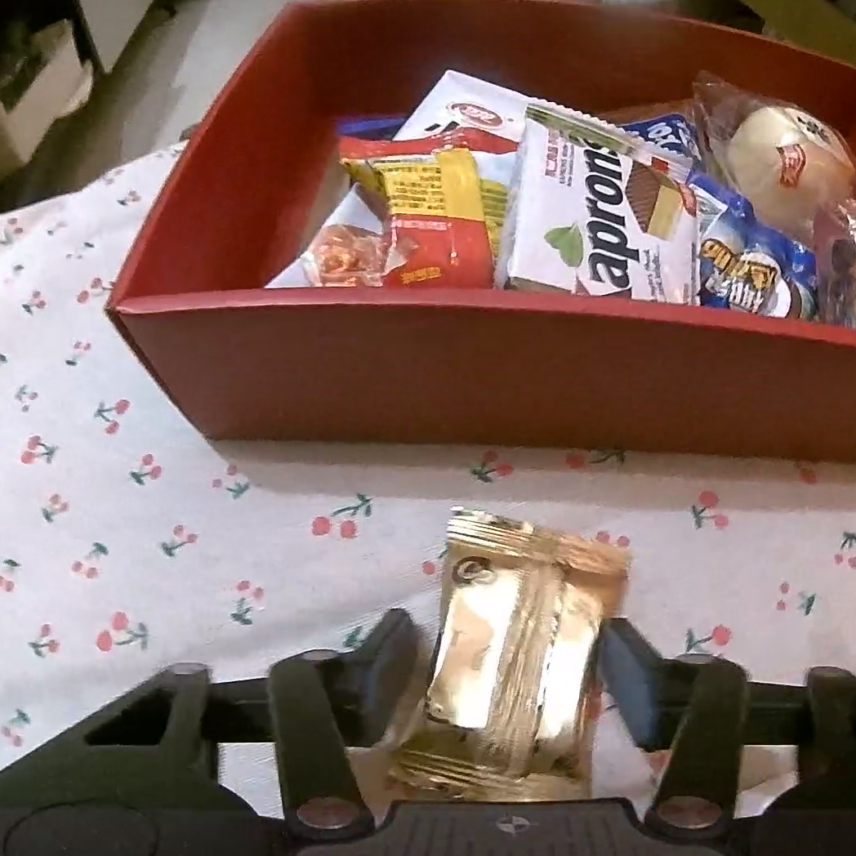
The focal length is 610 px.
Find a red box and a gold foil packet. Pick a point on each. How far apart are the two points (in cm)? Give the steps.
Red box: at (316, 362), depth: about 14.3 cm
Gold foil packet: at (529, 595), depth: about 14.9 cm
Difference in the image plane: about 7.8 cm
Depth difference = 14.9 - 14.3 = 0.6 cm
Total distance = sqrt(difference in the image plane^2 + depth difference^2) = sqrt(7.8^2 + 0.6^2) = 7.8 cm
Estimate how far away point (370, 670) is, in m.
0.11
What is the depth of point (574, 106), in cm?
24.2
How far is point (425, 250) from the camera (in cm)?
15.6
